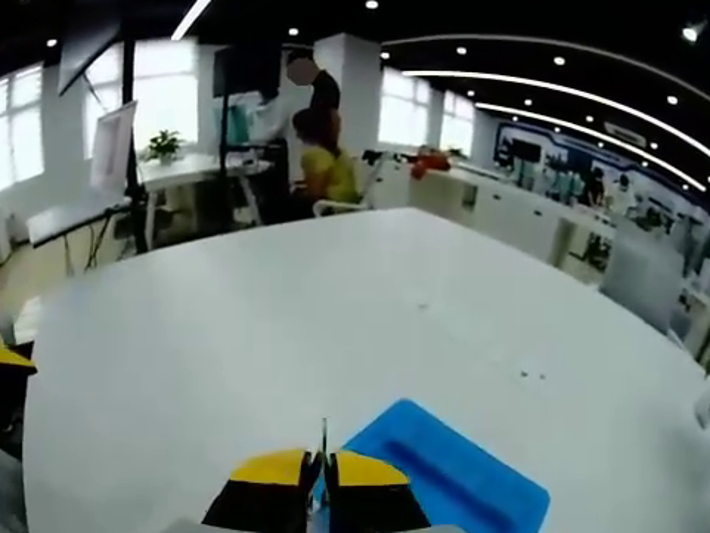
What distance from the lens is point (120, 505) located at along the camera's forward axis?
0.143m

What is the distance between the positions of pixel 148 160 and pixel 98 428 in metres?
3.218

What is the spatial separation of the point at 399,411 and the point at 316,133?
189.1cm

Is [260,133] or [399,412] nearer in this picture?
[399,412]

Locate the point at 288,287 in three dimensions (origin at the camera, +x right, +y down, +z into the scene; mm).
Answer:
(-111, 34, 514)

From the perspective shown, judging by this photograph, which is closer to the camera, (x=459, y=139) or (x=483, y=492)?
(x=483, y=492)

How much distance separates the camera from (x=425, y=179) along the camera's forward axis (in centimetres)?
307.1

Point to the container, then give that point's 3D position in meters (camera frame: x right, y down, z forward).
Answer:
(462, 490), at (0.103, 0.192, 0.211)

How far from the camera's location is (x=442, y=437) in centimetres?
22.7

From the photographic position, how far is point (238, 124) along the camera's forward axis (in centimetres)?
151.2

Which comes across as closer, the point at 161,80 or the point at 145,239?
the point at 145,239

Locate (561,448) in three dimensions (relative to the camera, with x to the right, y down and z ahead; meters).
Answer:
(0.249, 0.197, 0.257)

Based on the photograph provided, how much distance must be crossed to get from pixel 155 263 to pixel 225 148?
123.9 centimetres

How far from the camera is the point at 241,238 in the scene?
2.318 ft

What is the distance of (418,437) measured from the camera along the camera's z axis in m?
0.243

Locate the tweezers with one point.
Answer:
(325, 442)

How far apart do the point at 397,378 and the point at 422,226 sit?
0.667 m

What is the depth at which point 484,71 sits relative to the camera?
13.204 ft

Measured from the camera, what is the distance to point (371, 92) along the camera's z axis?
3.960m
